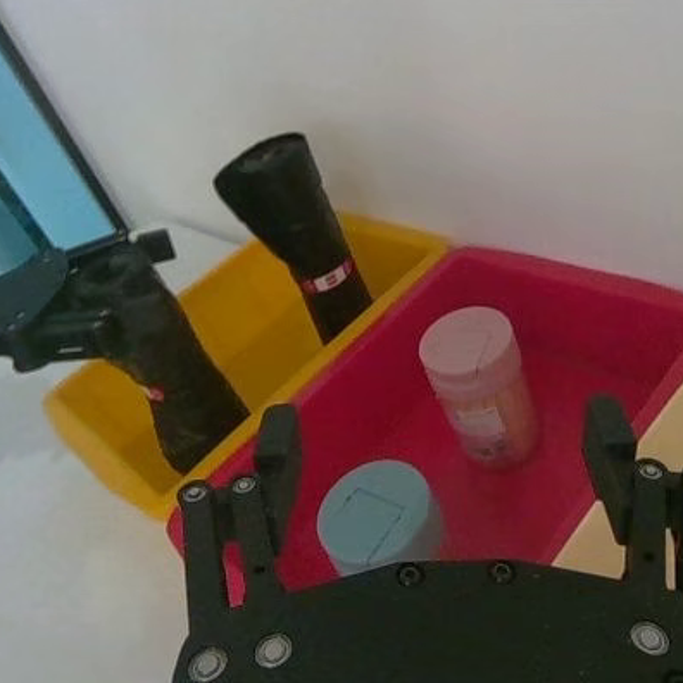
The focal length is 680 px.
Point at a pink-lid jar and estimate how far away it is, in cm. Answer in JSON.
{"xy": [471, 363], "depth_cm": 33.1}
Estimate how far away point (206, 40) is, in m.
0.518
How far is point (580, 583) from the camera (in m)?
0.107
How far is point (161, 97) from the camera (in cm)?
63.2
